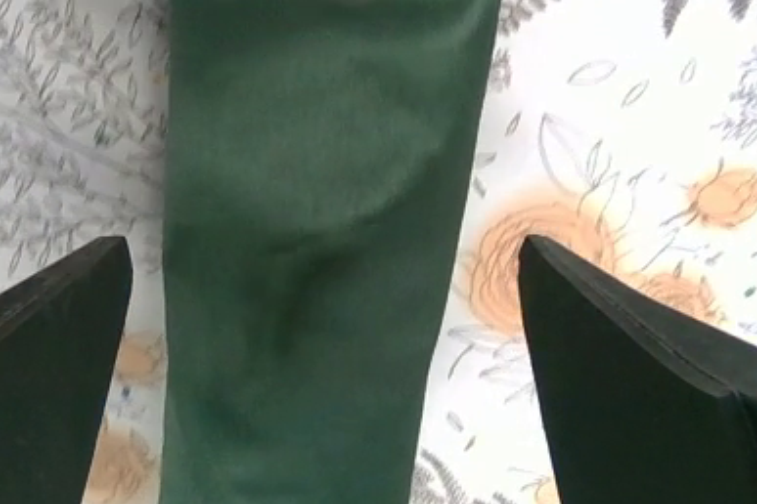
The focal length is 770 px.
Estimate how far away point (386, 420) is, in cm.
19.3
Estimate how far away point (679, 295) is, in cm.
22.2
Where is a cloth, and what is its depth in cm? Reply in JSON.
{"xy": [321, 114], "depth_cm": 17.3}
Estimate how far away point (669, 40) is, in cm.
20.0
